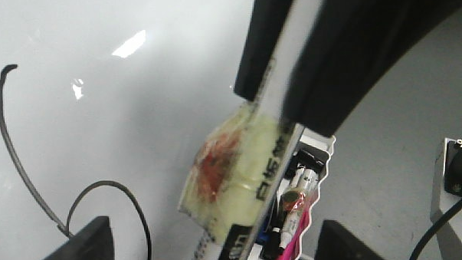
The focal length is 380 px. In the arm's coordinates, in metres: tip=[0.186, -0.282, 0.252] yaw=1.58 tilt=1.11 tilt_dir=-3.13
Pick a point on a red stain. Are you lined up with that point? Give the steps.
Red stain: pixel (215, 169)
Going straight down, the gripper lands at: (216, 244)
Offset right in the picture ≈ -0.001 m
Offset up in the picture ≈ 0.013 m
Picture right, in the arm's axes = (cos(yaw), sin(yaw)) = (cos(1.58), sin(1.58)) = (-0.009, 1.000)
Picture up, in the arm's axes = (-sin(yaw), cos(yaw)) = (-1.000, -0.009)
Move = offset right × picture right + offset up × picture up = -0.001 × (-0.009, 1.000) + 0.013 × (-1.000, -0.009) = (-0.013, -0.001) m
New position = tip + move = (0.186, -0.282) + (-0.013, -0.001) = (0.173, -0.283) m
Distance to move = √((-0.013)² + (-0.001)²) = 0.013 m
Lined up (within 0.02 m)? 0.013 < 0.02, so yes
